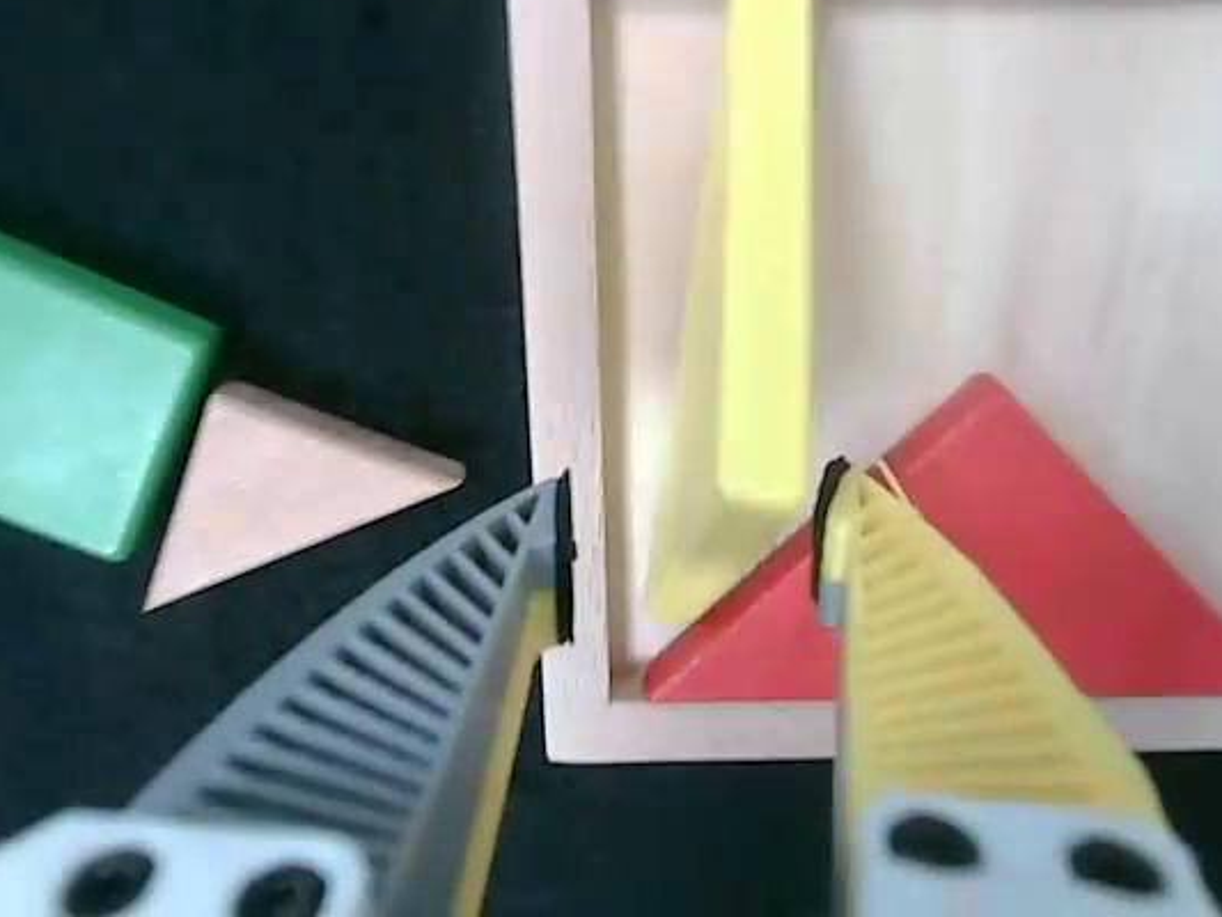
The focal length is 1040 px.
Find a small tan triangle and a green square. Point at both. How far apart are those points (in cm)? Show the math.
Small tan triangle: at (285, 475), depth: about 14.7 cm
Green square: at (60, 379), depth: about 13.8 cm
Difference in the image plane: about 3.0 cm
Depth difference = 14.7 - 13.8 = 0.9 cm
Total distance = sqrt(difference in the image plane^2 + depth difference^2) = sqrt(3.0^2 + 0.9^2) = 3.1 cm
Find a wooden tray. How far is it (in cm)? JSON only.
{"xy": [1099, 124], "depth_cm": 13.4}
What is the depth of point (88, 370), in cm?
13.7
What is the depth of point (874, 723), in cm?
8.9
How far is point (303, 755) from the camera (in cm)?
8.5
